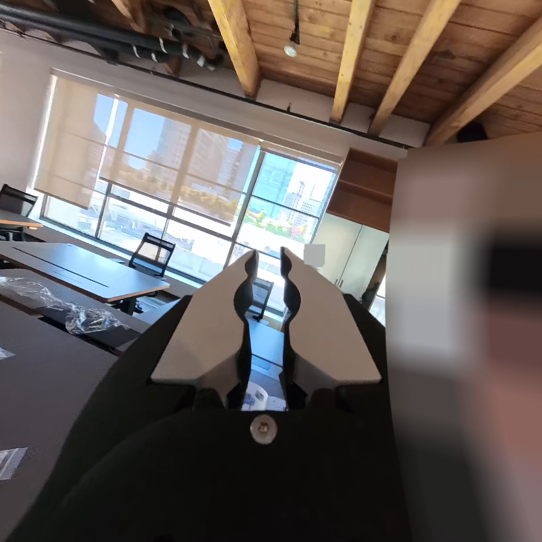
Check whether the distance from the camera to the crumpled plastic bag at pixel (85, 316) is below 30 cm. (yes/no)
no

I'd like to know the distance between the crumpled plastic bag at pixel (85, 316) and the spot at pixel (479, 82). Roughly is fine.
about 335 cm

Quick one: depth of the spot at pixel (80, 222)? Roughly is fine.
about 416 cm

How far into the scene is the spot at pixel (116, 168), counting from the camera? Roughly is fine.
about 390 cm

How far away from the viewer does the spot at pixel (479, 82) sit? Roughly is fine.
about 207 cm

